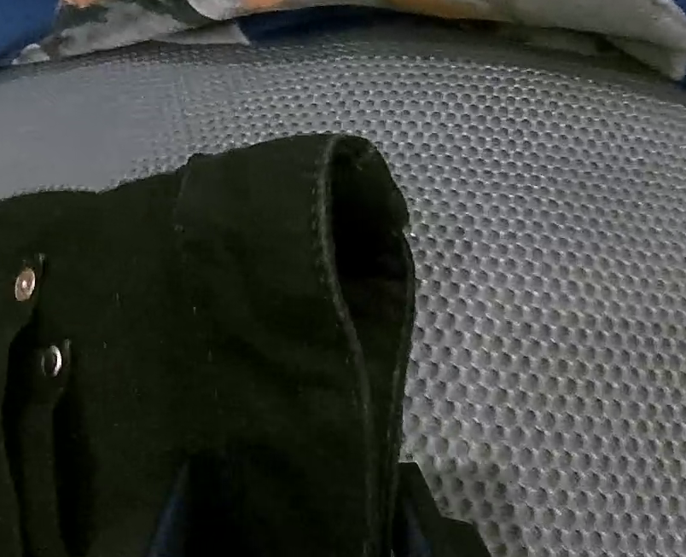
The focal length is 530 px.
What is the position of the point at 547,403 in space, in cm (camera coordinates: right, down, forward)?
(5.7, 3.3, 13.5)

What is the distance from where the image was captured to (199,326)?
0.114m

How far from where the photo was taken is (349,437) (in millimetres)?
97

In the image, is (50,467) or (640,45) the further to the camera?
(640,45)

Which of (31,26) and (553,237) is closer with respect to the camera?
(553,237)

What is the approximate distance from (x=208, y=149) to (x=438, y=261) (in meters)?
0.103

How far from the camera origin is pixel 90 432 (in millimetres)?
115

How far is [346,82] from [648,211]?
129mm

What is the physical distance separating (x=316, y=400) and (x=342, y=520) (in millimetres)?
24

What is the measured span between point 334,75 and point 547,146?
0.093m

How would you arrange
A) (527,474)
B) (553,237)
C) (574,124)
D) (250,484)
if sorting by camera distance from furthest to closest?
(574,124)
(553,237)
(527,474)
(250,484)

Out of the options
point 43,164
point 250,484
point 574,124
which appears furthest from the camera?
point 43,164

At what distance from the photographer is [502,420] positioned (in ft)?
0.443

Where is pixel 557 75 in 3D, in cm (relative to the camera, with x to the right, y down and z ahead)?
(9.2, -8.8, 20.0)

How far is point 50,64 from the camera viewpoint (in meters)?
0.269

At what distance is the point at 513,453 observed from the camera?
13.0cm

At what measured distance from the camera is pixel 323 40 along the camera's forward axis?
0.230m

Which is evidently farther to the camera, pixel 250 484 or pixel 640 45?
pixel 640 45

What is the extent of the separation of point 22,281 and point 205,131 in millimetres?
103

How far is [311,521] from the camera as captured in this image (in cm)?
9.6

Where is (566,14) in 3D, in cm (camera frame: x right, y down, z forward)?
(8.8, -10.5, 17.5)

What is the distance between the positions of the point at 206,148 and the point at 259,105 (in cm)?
3.0

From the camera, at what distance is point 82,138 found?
0.730ft
